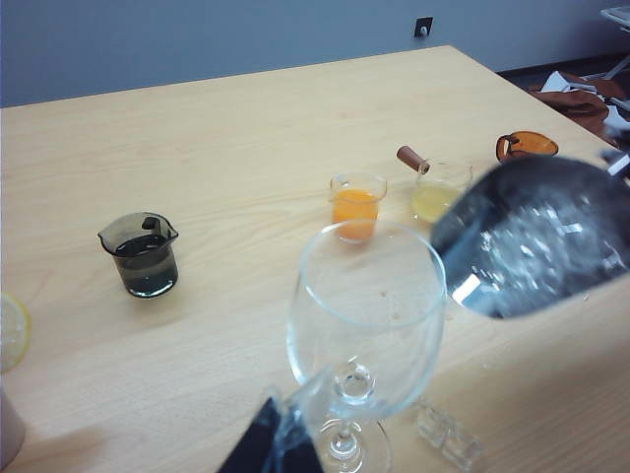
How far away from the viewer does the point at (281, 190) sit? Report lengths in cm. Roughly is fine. 56 centimetres
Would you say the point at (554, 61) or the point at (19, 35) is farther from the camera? The point at (554, 61)
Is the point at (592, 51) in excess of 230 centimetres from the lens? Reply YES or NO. YES
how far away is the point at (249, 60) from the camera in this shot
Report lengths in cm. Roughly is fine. 184 centimetres
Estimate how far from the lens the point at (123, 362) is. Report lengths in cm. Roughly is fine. 38 centimetres
